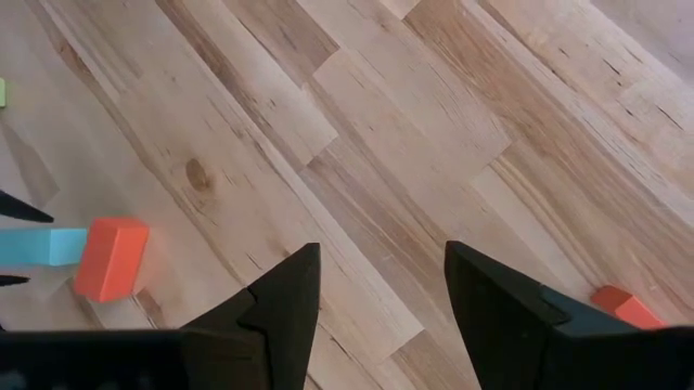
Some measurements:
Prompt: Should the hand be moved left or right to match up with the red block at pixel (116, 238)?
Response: My answer: left.

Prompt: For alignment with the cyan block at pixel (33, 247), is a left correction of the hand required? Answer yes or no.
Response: yes

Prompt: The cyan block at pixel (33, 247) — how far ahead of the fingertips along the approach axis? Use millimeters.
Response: 156 mm more.

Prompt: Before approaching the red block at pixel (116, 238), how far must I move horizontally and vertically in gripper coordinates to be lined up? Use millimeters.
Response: Move 195 mm left and 70 mm down.

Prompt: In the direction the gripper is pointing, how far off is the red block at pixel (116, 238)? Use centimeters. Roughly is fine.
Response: 15 cm.

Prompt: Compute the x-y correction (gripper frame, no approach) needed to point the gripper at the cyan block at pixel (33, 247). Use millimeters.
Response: You'd move 275 mm left and 84 mm down.

